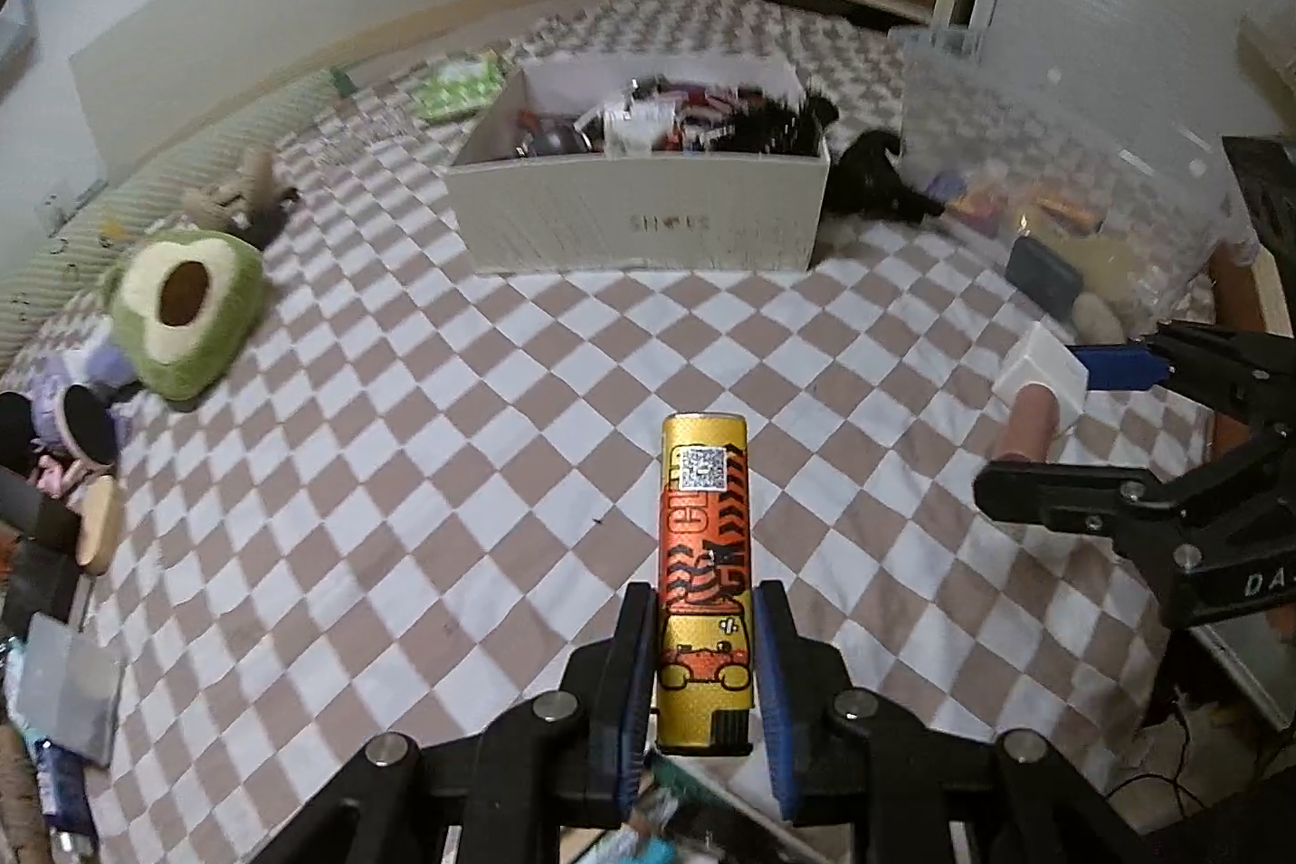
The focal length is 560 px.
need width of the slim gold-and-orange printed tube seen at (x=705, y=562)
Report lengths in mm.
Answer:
20 mm
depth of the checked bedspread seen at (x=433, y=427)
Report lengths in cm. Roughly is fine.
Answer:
37 cm
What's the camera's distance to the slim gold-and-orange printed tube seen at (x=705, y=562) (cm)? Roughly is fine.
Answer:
12 cm
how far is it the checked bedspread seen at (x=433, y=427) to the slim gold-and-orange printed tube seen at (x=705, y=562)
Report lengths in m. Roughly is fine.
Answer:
0.32 m
